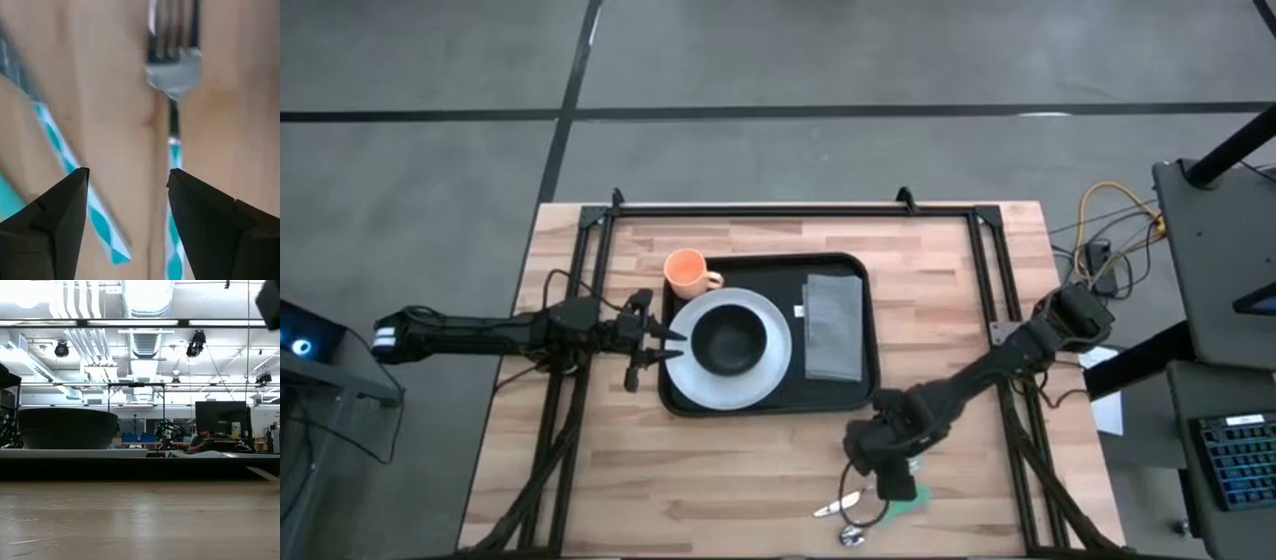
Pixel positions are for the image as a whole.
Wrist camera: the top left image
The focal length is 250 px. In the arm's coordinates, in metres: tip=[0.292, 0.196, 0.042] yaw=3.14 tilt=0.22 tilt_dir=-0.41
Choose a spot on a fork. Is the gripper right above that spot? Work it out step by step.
Fork: pixel (174, 70)
Going straight down, the gripper lands at: (143, 147)
Gap right in the picture: about 0.016 m
Gap up in the picture: about 0.047 m
Picture right, in the arm's axes = (cos(yaw), sin(yaw)) = (cos(3.14), sin(3.14)) = (-1.000, 0.002)
Picture up, in the arm's axes = (-sin(yaw), cos(yaw)) = (-0.002, -1.000)
Move = gap right * picture right + gap up * picture up = 0.016 * (-1.000, 0.002) + 0.047 * (-0.002, -1.000) = (-0.016, -0.047) m
Target = tip + move = (0.292, 0.196) + (-0.016, -0.047) = (0.276, 0.149) m
Length of the move = sqrt((-0.016)^2 + (-0.047)^2) = 0.050 m
Lined up (within 0.02 m)? 0.050 >= 0.02, so no
